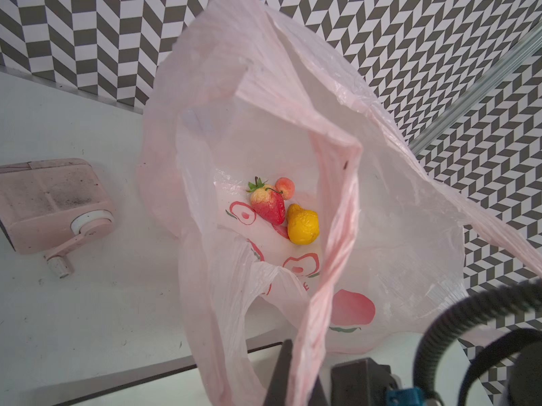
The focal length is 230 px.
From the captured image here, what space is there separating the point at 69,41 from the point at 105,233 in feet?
0.866

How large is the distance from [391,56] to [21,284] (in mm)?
648

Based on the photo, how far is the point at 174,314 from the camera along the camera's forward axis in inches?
10.46

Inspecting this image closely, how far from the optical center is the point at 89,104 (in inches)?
14.91

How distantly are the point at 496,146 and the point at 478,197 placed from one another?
12.6 cm

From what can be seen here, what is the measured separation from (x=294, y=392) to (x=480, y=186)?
0.764 metres

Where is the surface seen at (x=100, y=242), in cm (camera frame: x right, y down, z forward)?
(-19.8, 4.4, 27.5)

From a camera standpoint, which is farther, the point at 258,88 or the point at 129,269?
the point at 129,269

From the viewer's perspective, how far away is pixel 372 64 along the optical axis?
47.7cm

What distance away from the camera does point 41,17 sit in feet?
1.057

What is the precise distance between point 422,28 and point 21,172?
2.083 ft

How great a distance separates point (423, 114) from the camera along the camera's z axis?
623mm

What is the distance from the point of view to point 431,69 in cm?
52.0

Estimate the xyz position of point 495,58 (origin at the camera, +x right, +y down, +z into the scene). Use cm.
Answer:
(53.9, -32.8, 53.4)

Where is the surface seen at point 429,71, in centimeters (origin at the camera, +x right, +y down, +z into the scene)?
(36.5, -28.4, 52.0)

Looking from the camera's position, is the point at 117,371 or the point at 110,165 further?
the point at 110,165

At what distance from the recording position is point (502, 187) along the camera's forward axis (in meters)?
0.537

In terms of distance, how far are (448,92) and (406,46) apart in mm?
221

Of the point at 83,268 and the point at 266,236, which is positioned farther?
the point at 266,236

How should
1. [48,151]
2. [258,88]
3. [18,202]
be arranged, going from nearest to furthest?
[258,88] → [18,202] → [48,151]

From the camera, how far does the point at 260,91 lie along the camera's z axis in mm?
86

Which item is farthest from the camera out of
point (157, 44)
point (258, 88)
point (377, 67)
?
point (377, 67)

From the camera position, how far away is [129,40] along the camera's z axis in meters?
0.358
